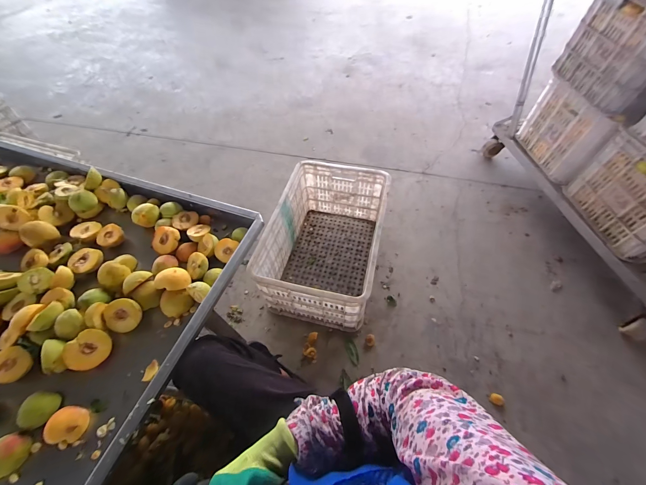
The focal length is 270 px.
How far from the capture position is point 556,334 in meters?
0.923

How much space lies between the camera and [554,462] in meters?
0.743

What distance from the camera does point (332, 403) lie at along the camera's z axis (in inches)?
14.07

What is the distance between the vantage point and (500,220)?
118.8 cm

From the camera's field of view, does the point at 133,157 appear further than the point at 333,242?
Yes

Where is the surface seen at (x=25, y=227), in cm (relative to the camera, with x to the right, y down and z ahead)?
(-69.6, -3.5, 63.5)

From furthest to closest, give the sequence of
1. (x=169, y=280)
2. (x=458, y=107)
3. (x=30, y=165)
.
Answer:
1. (x=458, y=107)
2. (x=30, y=165)
3. (x=169, y=280)

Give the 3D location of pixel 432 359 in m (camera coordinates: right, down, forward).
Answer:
(0.353, 0.376, 0.871)

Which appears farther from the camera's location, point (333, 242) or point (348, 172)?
point (333, 242)

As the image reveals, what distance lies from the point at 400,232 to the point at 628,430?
0.887m

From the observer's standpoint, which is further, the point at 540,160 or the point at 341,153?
the point at 341,153

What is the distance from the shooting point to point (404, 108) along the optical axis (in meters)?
1.788

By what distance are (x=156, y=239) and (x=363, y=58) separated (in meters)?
2.238

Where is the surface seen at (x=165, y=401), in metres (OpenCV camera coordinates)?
(-0.395, 0.399, 0.682)

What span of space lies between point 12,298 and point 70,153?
98.5 cm

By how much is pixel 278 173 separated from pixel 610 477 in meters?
1.596

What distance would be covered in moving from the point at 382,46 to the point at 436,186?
5.209 feet

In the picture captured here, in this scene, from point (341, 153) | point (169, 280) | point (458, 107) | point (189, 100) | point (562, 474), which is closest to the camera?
point (169, 280)

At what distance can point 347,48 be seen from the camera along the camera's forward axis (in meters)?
2.280

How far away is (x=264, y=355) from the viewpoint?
23.20 inches

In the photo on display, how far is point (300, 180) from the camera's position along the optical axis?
1.089 metres

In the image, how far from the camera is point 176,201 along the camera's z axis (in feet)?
2.331

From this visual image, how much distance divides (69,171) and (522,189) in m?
1.789
